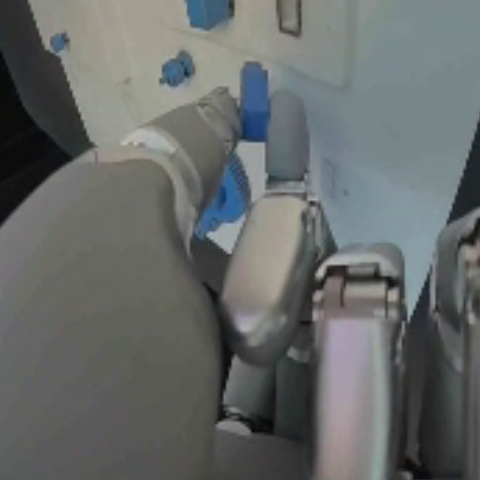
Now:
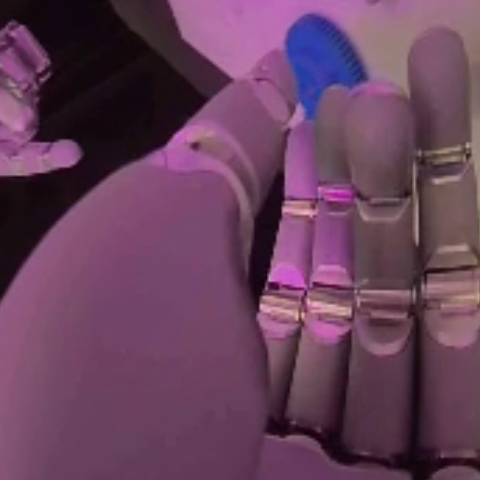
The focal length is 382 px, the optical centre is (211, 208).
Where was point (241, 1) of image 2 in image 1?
[137, 113]
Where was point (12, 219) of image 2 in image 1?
out of view
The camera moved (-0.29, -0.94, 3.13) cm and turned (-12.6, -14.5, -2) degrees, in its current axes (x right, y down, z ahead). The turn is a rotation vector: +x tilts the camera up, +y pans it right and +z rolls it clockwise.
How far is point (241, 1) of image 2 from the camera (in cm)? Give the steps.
Same point in image 1: (137, 113)
Lens distortion: too large to triangulate
Depth by eye ≈ 27.3 cm
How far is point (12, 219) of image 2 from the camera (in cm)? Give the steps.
Same point in image 1: out of view, so can't triangulate
Depth by eye ≈ 91.1 cm
